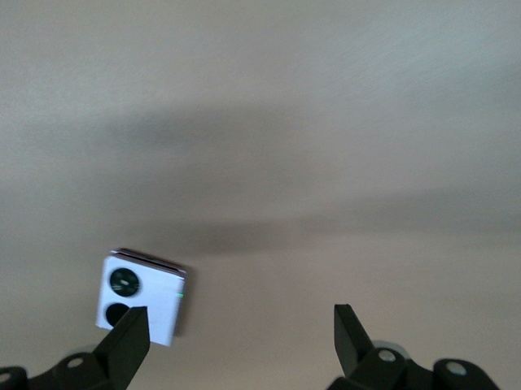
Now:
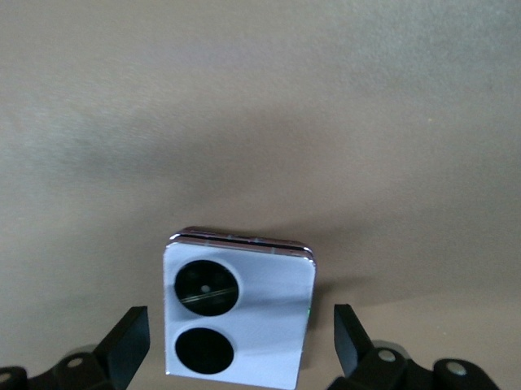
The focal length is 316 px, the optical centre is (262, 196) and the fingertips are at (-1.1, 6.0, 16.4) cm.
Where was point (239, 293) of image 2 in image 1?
[142, 288]
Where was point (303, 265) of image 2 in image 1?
[175, 279]
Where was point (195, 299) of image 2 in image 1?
[118, 287]
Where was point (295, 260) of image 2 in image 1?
[172, 275]
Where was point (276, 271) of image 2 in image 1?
[162, 280]
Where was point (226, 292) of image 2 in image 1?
[135, 286]
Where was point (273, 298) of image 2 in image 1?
[159, 293]
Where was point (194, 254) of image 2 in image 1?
[121, 264]
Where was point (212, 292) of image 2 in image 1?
[128, 285]
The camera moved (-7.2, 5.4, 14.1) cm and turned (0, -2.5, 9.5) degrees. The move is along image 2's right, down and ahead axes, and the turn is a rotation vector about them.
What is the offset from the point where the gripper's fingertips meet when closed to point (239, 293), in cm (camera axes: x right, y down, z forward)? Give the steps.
Same point in image 1: (142, 288)
Lens distortion: small
Corrected for the turn = (142, 288) rotated by (0, 2.5, -9.5) degrees = (174, 304)
Shift in x = 174 - 239 = -65 px
Pixels from centre = 174 - 262 = -88 px
Depth = (focal length * move right - pixels from centre * move ahead) / shift = (316 * (-7.2) - (-88) * 14.1) / (-65) = (-2275.2 - (-1240.8)) / (-65) = -1034.4 / (-65) = 15.9 cm
Right of the camera = (x - centre x) * depth / focal length = (239 - 262) * 15.9 / 316 = -1.2 cm
Down from the camera = (y - centre y) * depth / focal length = (293 - 196) * 15.9 / 316 = 4.9 cm
Offset = (right, down, depth) - fingertips = (-1.2, 4.9, 15.9) - (-1.1, 6.0, 16.4) = (-0.1, -1.1, -0.5) cm
Would closing now pinch that exact spot? maybe
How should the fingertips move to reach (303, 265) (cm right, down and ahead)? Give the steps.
Same point in image 1: (175, 279)
Lens distortion: small
Corrected for the turn = (175, 279) rotated by (0, 2.5, -9.5) degrees = (204, 290)
Shift in x = 204 - 303 = -99 px
Pixels from centre = 204 - 262 = -58 px
Depth = (focal length * move right - pixels from centre * move ahead) / shift = (316 * (-7.2) - (-58) * 14.1) / (-99) = (-2275.2 - (-817.8)) / (-99) = -1457.4 / (-99) = 14.7 cm
Right of the camera = (x - centre x) * depth / focal length = (303 - 262) * 14.7 / 316 = 1.9 cm
Down from the camera = (y - centre y) * depth / focal length = (265 - 196) * 14.7 / 316 = 3.2 cm
Offset = (right, down, depth) - fingertips = (1.9, 3.2, 14.7) - (-1.1, 6.0, 16.4) = (3.0, -2.8, -1.7) cm
Would closing now pinch that exact spot? no
